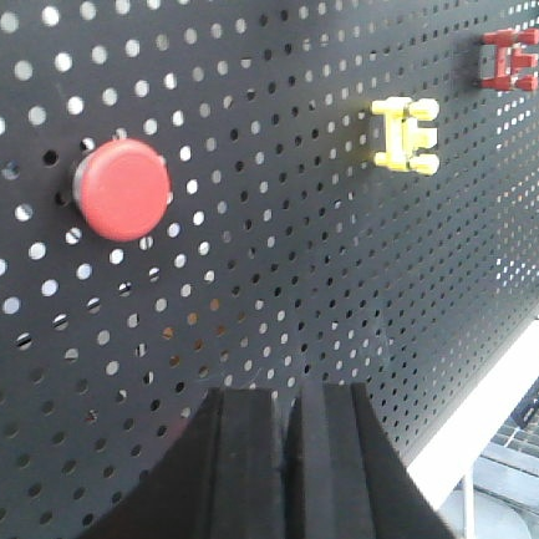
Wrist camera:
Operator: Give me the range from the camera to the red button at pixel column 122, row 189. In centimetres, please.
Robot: 23.2 centimetres.
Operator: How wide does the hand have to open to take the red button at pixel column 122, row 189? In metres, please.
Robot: 0.040 metres.
